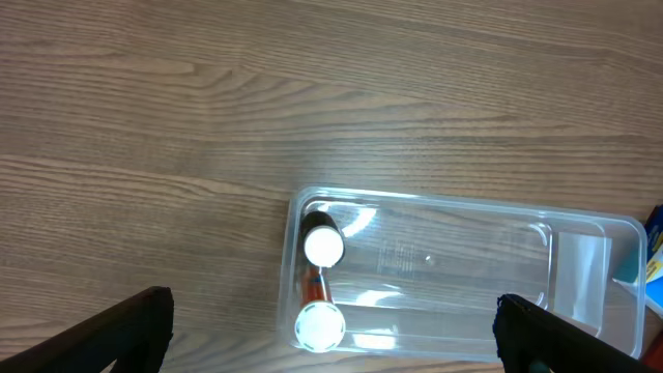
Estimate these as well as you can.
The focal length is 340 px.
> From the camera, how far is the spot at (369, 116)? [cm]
37.8 cm or so.
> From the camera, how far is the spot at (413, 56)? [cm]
38.7 cm from the camera.
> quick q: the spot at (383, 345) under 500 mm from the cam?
Yep
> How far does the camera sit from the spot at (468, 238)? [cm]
It's roughly 38.3 cm from the lens.
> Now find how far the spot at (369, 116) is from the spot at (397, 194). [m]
The distance is about 0.093 m.
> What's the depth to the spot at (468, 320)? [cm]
Estimated at 37.9 cm.
